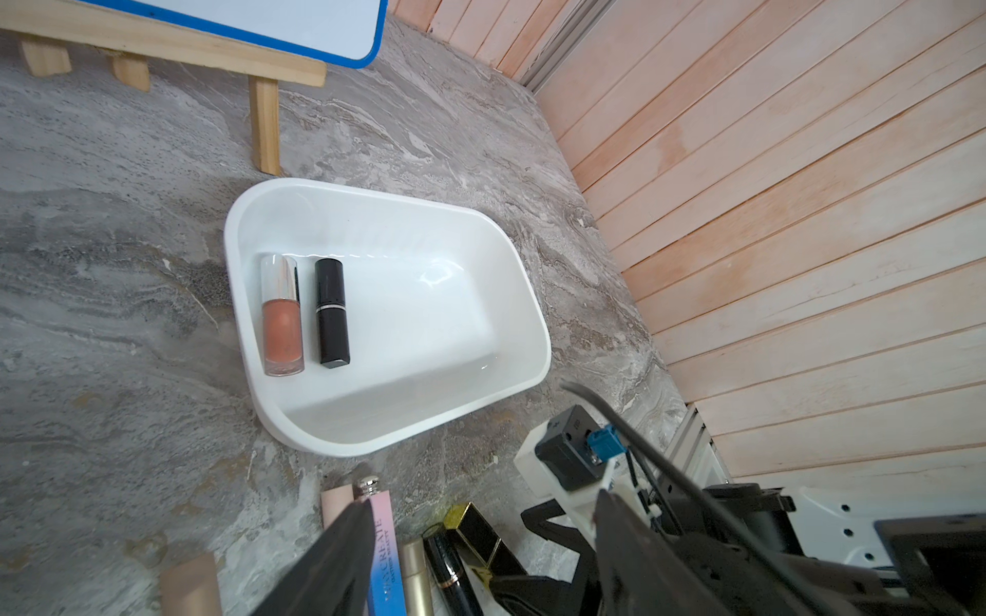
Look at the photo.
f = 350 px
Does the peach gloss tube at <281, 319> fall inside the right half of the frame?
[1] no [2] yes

[1]

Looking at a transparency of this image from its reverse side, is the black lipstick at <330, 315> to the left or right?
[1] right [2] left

[1]

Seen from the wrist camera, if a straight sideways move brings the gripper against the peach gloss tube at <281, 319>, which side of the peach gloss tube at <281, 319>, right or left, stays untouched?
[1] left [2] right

[1]

